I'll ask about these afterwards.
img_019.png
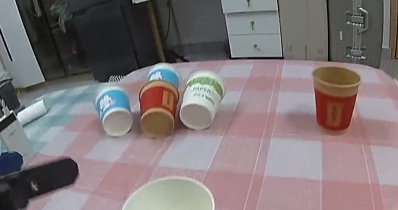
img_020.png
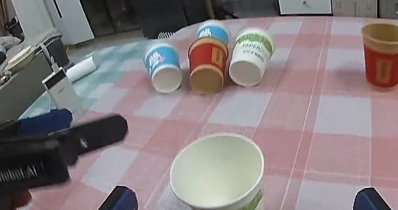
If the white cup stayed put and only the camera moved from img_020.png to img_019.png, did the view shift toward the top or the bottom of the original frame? the top
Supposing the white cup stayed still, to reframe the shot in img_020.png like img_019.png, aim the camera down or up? up
